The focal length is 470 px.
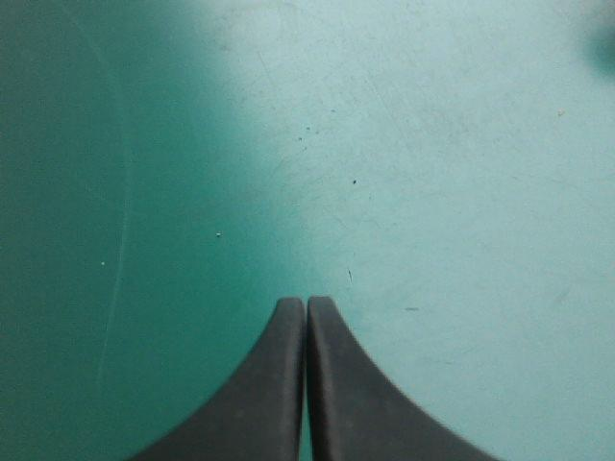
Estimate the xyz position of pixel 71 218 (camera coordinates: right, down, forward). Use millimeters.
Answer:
(-206, 10, 424)

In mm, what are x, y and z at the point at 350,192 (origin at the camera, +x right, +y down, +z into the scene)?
(39, -12, 393)

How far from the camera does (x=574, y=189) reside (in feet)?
1.19

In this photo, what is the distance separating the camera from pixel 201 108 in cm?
46.9

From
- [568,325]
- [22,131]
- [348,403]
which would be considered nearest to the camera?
[348,403]

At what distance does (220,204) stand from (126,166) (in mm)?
107

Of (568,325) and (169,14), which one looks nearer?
(568,325)

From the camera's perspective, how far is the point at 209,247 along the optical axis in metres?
0.39

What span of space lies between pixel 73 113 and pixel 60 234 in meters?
0.14

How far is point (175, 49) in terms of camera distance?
20.36 inches

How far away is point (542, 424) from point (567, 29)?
350 millimetres

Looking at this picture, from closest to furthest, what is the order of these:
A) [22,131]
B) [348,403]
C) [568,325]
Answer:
[348,403], [568,325], [22,131]

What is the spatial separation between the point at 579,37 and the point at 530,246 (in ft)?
0.73

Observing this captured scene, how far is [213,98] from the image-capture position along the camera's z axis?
0.47m

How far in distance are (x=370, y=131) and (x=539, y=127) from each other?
138mm

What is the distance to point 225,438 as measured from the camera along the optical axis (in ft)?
0.20

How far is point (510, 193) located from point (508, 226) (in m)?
0.03

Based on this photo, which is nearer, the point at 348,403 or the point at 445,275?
the point at 348,403

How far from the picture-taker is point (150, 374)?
342mm

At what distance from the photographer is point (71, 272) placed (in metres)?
0.40

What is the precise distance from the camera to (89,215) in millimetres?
423

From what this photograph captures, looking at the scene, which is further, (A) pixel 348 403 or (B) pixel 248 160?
(B) pixel 248 160

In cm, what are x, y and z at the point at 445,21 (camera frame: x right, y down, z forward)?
(14.0, -18.4, 47.5)
